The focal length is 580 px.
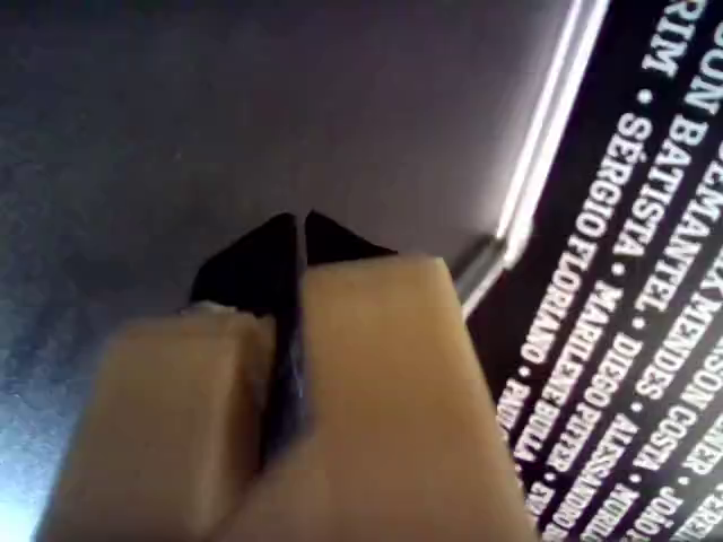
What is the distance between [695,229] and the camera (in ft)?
1.805

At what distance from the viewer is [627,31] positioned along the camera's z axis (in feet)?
1.657

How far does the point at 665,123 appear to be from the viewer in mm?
523

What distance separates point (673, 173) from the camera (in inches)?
21.20

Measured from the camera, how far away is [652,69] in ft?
1.670

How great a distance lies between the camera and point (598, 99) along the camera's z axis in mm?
546

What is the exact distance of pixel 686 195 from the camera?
54.1 centimetres

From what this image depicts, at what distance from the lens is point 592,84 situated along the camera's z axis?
54.2 centimetres

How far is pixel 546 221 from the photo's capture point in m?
0.633
